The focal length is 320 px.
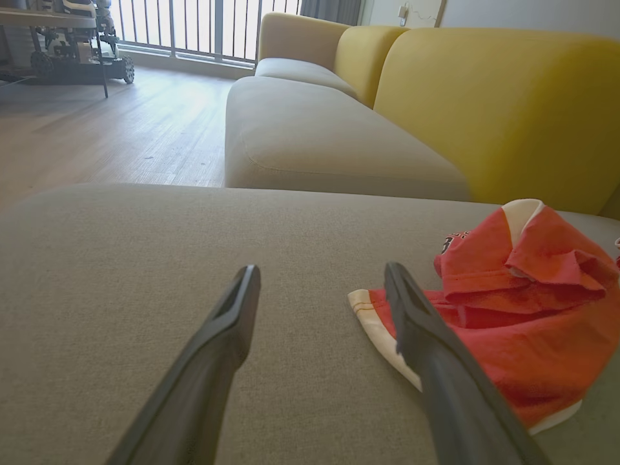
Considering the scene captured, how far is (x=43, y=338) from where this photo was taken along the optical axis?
20.5cm

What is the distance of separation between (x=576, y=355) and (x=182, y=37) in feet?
11.577

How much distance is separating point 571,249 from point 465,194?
560mm

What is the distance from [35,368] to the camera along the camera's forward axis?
18.8 centimetres

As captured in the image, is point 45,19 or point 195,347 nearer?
point 195,347

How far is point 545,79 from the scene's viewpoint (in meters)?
0.607

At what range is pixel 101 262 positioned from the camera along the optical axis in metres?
0.271

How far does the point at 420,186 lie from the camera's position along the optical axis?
28.05 inches

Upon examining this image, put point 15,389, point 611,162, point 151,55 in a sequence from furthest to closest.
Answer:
1. point 151,55
2. point 611,162
3. point 15,389

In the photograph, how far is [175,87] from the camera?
2.333m

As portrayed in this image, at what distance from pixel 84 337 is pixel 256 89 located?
1.067 metres

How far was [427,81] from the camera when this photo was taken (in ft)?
3.358

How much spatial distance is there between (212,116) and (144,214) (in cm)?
174.9

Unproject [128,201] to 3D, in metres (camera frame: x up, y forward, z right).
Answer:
(0.035, 0.365, -0.209)

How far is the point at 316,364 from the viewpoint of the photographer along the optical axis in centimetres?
21.4

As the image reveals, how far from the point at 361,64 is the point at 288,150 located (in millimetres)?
1281

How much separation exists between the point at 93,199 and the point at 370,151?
1.799ft

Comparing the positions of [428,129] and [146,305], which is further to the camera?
[428,129]

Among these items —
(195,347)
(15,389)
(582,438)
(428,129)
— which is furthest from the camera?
(428,129)

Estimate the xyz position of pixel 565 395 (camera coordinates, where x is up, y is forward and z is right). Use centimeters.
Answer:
(-10.1, 18.7, 15.7)

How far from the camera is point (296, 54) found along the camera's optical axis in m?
2.296

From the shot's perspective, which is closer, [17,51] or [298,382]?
[298,382]

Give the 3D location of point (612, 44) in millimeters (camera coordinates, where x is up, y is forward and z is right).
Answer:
(364, 555, 586)
